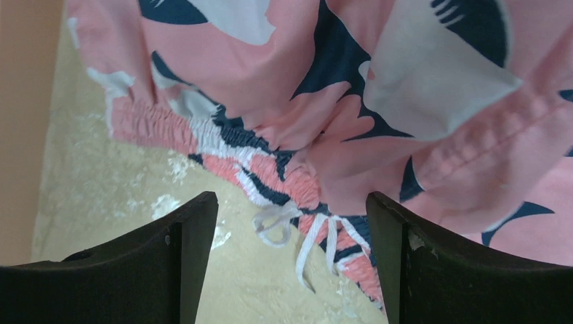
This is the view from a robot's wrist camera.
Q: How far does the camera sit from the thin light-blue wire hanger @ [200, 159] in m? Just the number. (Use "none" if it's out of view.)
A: none
Q: Where in the image can you see the waistband? (Use "none" if it's out of view.)
A: [273, 172]
Q: Judging from the image, how far is the point at [183, 99] from the point at [127, 292] in m? Just the number.
A: 0.110
Q: Work out how far the point at [180, 110] is from the camera's viewpoint. (in m) Just the number.
A: 0.168
